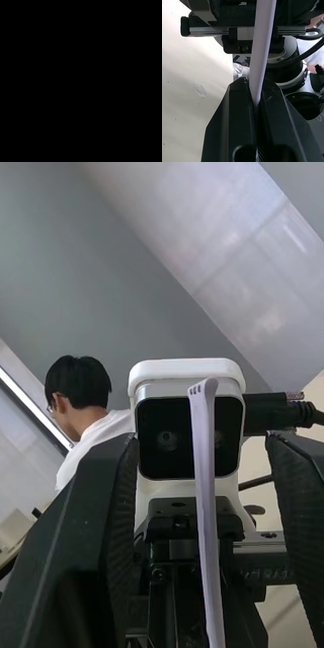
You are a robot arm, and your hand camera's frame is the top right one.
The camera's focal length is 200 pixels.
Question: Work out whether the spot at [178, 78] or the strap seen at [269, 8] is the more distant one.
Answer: the spot at [178, 78]

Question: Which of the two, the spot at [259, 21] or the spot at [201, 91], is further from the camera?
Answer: the spot at [201, 91]

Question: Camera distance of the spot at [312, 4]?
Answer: 2.9 in

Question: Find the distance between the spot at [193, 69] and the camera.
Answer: 13.0 in

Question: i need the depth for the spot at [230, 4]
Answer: 4.5 in

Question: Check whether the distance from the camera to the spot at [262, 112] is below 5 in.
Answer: yes

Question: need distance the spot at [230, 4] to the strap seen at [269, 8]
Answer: 2.4 in

